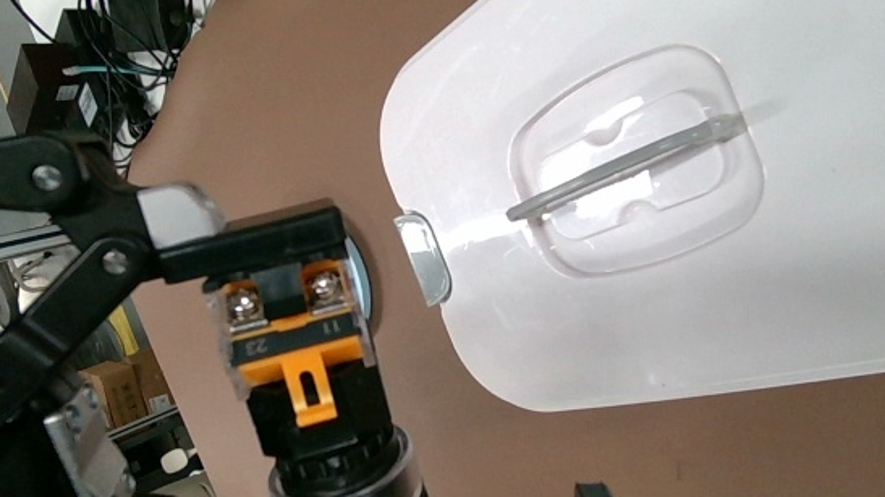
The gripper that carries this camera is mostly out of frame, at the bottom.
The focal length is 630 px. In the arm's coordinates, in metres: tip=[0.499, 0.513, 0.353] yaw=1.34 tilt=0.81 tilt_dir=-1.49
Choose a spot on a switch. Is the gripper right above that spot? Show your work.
Switch: at (308, 373)
Going straight down, the gripper lands at: (704, 287)
Offset right in the picture ≈ -0.039 m
Offset up in the picture ≈ 0.021 m, after correcting for the viewing angle (in raw pixels, the point is below the landing spot)
Picture right, in the arm's axes = (cos(yaw), sin(yaw)) = (cos(1.34), sin(1.34)) = (0.229, 0.973)
Picture up, in the arm's axes = (-sin(yaw), cos(yaw)) = (-0.973, 0.229)
Move = offset right · picture right + offset up · picture up = -0.039 · (0.229, 0.973) + 0.021 · (-0.973, 0.229) = (-0.029, -0.033) m
New position = tip + move = (0.499, 0.513) + (-0.029, -0.033) = (0.470, 0.480) m
Distance to move = √((-0.029)² + (-0.033)²) = 0.044 m
Lined up (within 0.02 m)? 0.044 ≥ 0.02, so no
